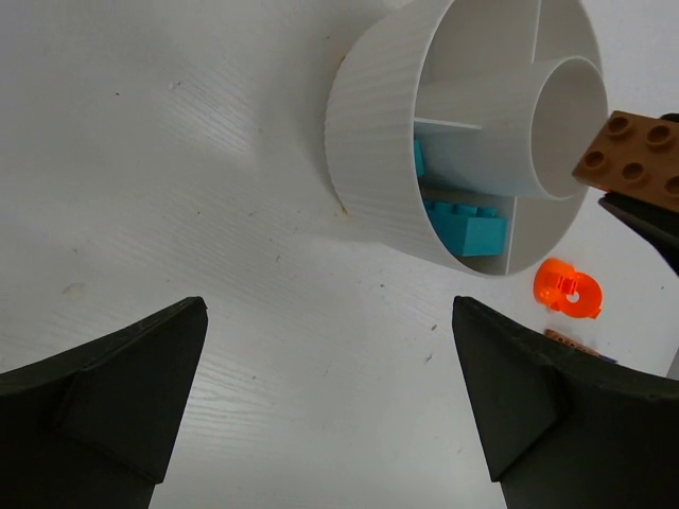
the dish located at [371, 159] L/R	right
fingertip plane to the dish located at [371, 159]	76 mm
